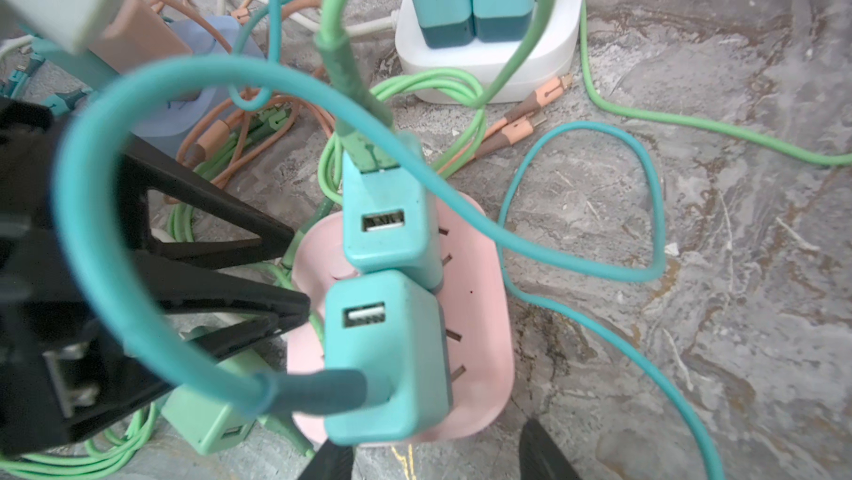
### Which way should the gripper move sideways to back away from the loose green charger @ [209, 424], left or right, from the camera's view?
right

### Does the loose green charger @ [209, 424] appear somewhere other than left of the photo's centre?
no

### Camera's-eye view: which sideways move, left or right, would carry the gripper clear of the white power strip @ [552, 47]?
left

